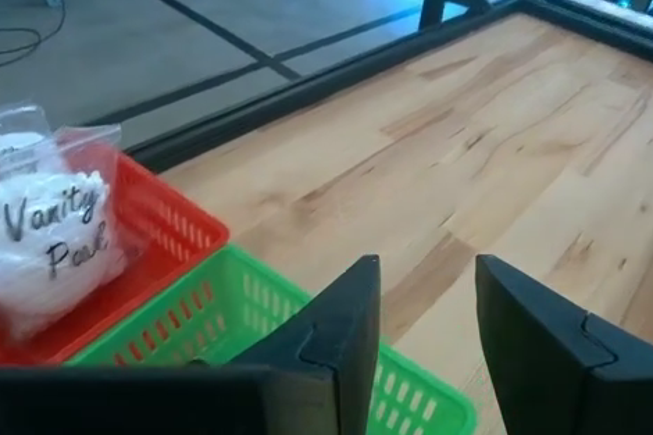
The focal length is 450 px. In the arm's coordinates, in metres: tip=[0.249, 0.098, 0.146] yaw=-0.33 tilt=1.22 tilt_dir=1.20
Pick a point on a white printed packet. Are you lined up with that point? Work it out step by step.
White printed packet: pixel (29, 230)
Where the gripper would land if lowered vertically: below the image
Gap right in the image ~ -0.182 m
Gap up in the image ~ 0.087 m
Image right, in the arm's axes = (cos(yaw), sin(yaw)) = (cos(-0.33), sin(-0.33)) = (0.946, -0.324)
Image up, in the arm's axes = (-sin(yaw), cos(yaw)) = (0.324, 0.946)
Move = gap right * image right + gap up * image up = -0.182 * (0.946, -0.324) + 0.087 * (0.324, 0.946) = (-0.144, 0.141) m
New position = tip + move = (0.249, 0.098) + (-0.144, 0.141) = (0.105, 0.239) m
Length of the move = sqrt((-0.144)**2 + 0.141**2) = 0.202 m
Lined up (within 0.02 m)? 0.202 >= 0.02, so no
